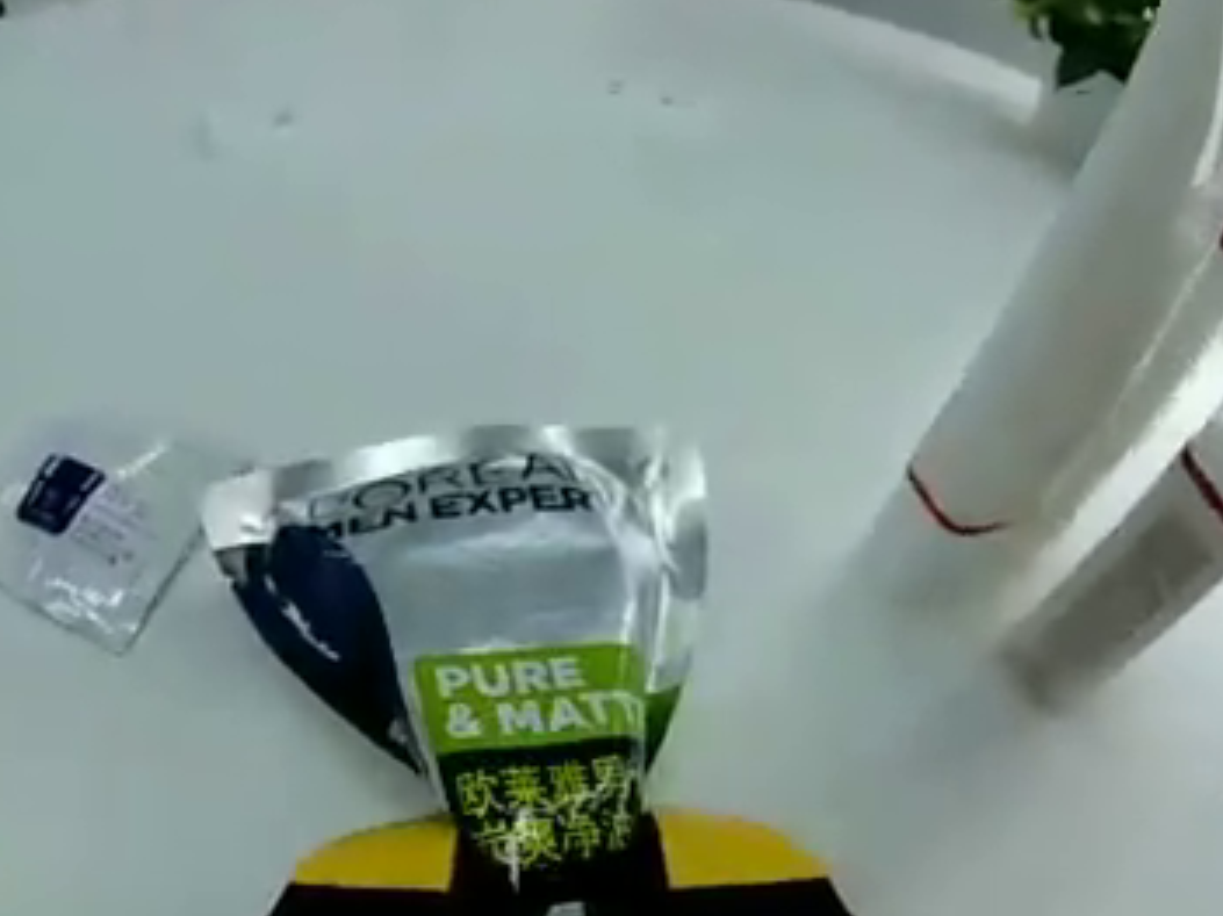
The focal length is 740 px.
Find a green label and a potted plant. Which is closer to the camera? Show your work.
Green label: at (576, 691), depth ≈ 11.4 cm
Potted plant: at (1078, 1), depth ≈ 48.3 cm
Depths: 11.4 < 48.3
Closer: green label
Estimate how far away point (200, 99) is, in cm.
33.9
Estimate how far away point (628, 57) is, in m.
0.466
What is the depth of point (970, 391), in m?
0.144
